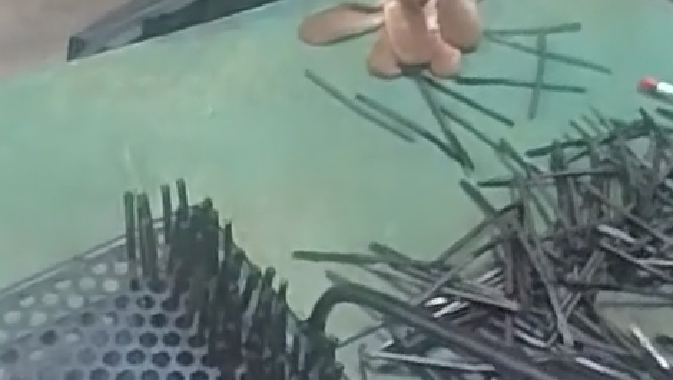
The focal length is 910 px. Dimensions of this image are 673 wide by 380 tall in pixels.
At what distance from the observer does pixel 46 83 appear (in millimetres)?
627

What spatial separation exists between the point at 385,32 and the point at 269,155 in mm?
152

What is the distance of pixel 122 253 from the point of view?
438mm

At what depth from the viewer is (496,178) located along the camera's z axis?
59.9 centimetres

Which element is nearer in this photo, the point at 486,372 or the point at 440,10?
the point at 486,372

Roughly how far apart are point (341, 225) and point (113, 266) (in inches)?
6.54

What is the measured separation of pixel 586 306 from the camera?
1.736ft

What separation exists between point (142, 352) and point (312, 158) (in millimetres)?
231

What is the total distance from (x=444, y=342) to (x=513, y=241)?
0.273 ft

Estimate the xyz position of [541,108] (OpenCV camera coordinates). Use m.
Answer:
(0.146, -0.058, 0.643)

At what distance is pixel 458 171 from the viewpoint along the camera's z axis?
0.597m

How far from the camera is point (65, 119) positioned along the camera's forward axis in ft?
2.004

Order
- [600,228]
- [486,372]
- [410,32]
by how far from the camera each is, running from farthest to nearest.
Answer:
[410,32] > [600,228] > [486,372]

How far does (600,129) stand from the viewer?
636 millimetres

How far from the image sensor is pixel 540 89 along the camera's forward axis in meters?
0.658

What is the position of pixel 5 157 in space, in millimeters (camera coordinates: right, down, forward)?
(-208, -21, 581)

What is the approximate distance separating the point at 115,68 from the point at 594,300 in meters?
0.361

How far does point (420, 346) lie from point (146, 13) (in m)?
0.347

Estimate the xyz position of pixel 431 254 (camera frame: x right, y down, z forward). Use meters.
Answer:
(0.056, 0.038, 0.540)

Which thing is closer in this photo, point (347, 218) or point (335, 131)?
point (347, 218)

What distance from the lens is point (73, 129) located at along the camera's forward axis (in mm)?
606

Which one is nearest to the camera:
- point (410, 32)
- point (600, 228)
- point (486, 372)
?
point (486, 372)

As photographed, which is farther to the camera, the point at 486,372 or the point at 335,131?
the point at 335,131
